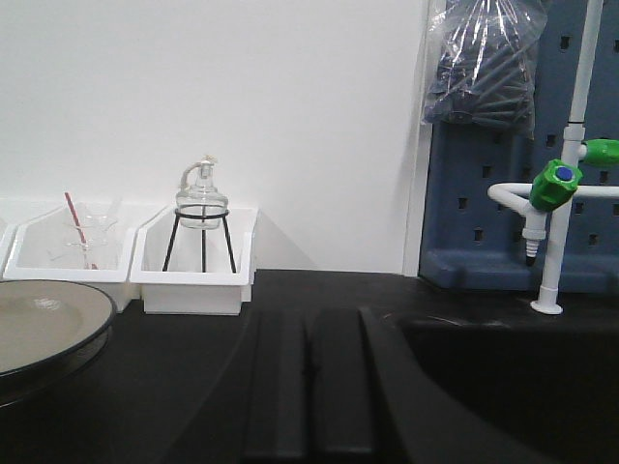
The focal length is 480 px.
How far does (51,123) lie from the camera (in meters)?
0.804

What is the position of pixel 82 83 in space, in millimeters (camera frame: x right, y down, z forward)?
(-370, -220, 793)

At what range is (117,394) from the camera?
474 mm

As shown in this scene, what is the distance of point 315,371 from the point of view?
8.9cm

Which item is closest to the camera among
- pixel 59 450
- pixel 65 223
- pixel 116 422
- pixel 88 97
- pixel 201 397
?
pixel 59 450

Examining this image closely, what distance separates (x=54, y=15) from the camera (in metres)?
0.769

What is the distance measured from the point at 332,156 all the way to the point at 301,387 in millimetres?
766

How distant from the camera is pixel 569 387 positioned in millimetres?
699

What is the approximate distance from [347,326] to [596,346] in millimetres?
726

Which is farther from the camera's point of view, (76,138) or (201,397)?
(76,138)

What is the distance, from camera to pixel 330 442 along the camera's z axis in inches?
2.84

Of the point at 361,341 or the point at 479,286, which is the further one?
the point at 479,286

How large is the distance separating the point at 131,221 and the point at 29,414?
16.88 inches

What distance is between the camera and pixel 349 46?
2.625 feet

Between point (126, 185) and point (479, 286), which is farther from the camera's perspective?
point (126, 185)

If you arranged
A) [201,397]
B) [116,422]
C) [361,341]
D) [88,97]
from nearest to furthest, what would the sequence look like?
[361,341]
[116,422]
[201,397]
[88,97]

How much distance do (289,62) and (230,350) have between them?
0.480 m

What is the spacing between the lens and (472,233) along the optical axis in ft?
2.774

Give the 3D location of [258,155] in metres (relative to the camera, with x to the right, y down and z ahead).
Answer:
(-0.086, -0.109, 0.831)

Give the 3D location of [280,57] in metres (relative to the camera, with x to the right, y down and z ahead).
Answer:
(-0.046, -0.267, 0.799)

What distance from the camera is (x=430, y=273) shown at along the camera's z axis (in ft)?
2.660

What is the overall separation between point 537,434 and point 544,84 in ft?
1.791

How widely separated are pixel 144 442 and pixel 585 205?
2.588 ft
